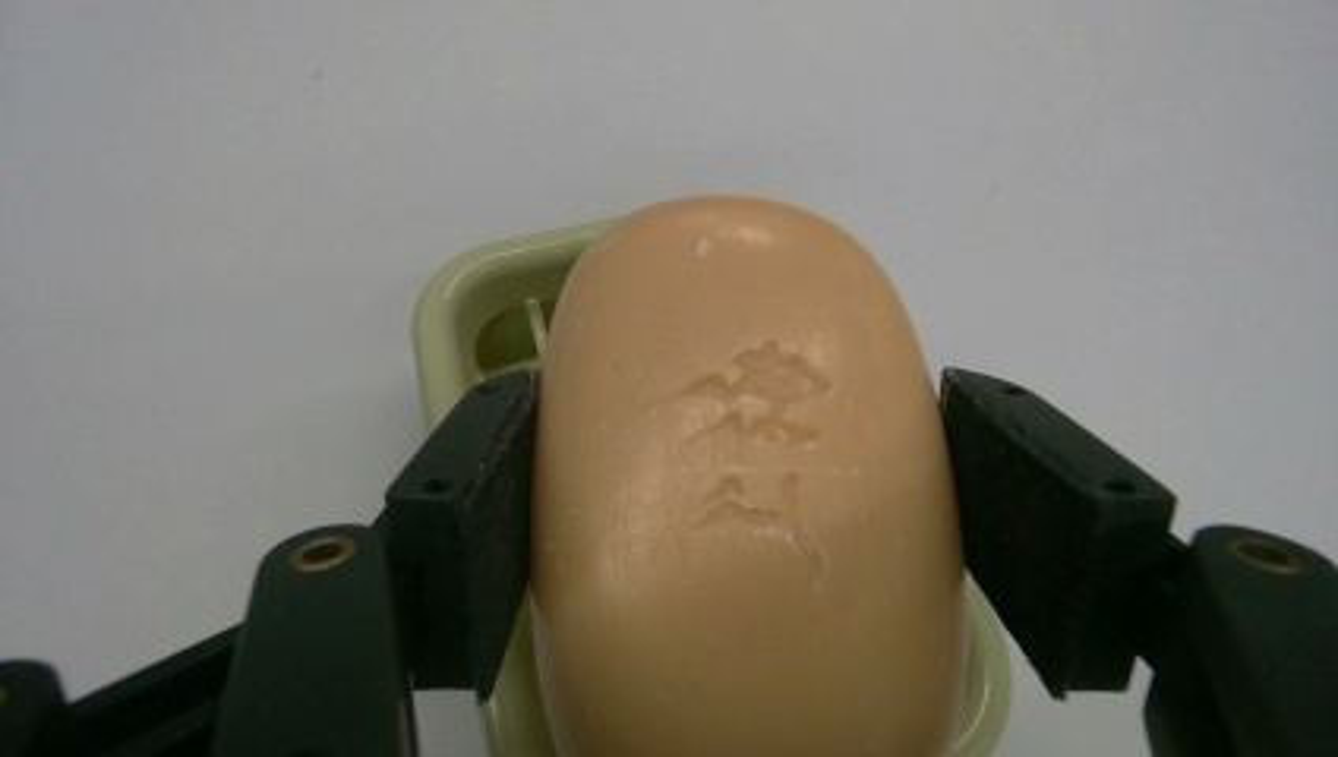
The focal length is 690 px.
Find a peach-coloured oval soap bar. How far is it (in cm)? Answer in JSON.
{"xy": [749, 575], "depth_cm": 7.3}
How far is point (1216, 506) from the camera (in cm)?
15.8
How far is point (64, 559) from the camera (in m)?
0.141
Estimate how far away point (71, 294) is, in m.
0.171
